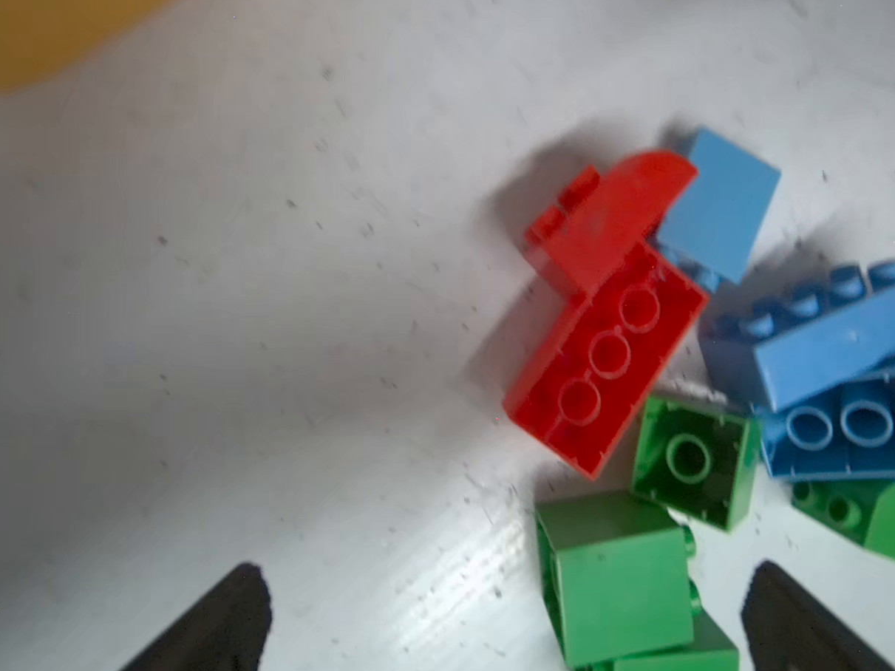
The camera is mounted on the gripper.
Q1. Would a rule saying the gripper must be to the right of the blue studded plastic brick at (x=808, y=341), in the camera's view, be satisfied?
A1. No.

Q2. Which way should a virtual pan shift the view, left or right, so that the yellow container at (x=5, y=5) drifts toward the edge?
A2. Right.

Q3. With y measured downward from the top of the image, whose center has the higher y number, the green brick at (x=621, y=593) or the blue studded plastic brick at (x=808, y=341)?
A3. The green brick.

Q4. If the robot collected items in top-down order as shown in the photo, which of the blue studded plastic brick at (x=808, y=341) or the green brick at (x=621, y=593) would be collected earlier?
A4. The blue studded plastic brick.

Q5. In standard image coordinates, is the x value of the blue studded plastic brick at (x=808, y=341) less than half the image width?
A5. No.

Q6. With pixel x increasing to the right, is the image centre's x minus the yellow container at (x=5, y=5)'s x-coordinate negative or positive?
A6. Positive.

